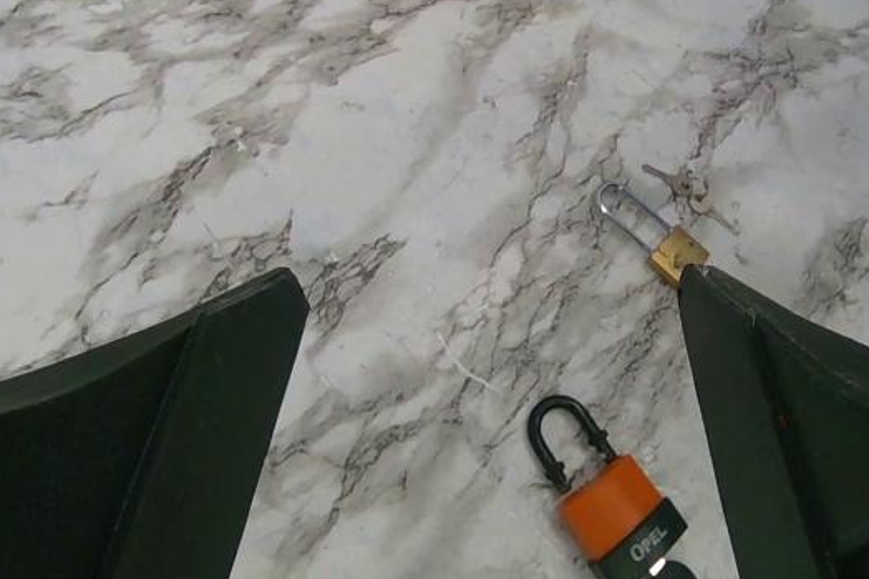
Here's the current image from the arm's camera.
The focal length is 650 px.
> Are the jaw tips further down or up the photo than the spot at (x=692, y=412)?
up
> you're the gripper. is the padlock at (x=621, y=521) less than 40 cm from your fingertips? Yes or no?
yes
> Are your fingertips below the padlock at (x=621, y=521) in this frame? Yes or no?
no
